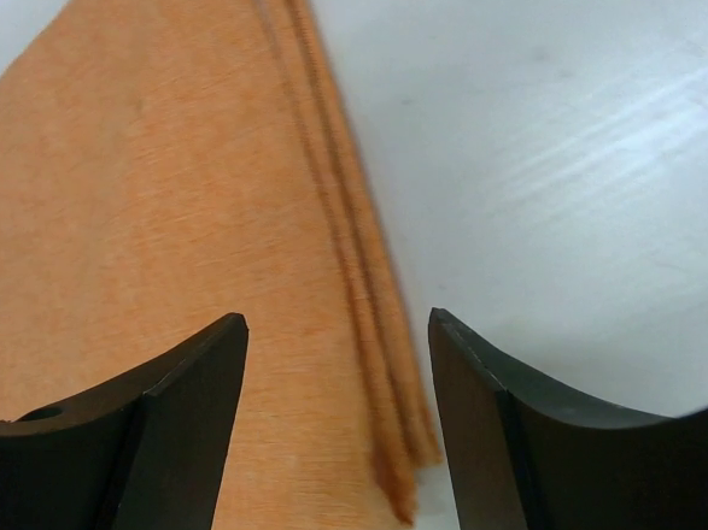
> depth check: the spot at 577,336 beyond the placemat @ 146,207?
no
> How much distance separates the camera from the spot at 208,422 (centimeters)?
roughly 11.0 cm
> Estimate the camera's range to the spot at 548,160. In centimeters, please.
roughly 19.1 cm
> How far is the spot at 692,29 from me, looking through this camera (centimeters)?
roughly 16.6 cm
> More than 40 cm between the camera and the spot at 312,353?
no
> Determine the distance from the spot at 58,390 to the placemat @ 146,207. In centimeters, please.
roughly 18.2 cm
